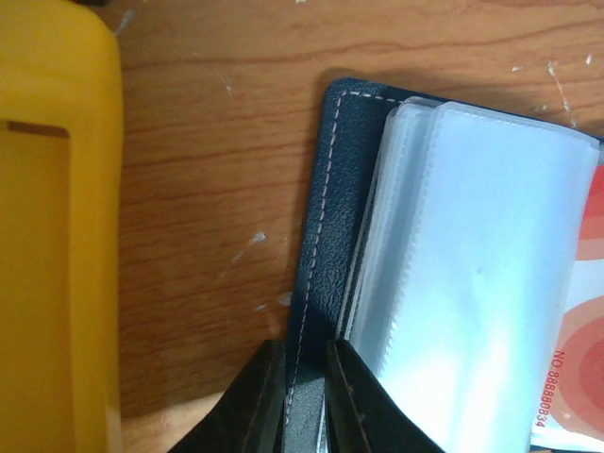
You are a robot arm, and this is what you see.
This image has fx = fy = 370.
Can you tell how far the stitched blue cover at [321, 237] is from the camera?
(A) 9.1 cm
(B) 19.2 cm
(A) 9.1 cm
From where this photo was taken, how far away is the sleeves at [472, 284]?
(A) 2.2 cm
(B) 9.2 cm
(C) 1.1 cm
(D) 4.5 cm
(B) 9.2 cm
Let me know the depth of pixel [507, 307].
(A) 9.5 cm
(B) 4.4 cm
(A) 9.5 cm
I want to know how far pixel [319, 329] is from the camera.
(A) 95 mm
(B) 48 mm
(A) 95 mm
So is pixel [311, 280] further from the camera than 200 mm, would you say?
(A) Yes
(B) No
(B) No
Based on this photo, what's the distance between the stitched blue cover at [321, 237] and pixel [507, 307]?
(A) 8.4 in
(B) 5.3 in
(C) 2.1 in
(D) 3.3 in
(C) 2.1 in
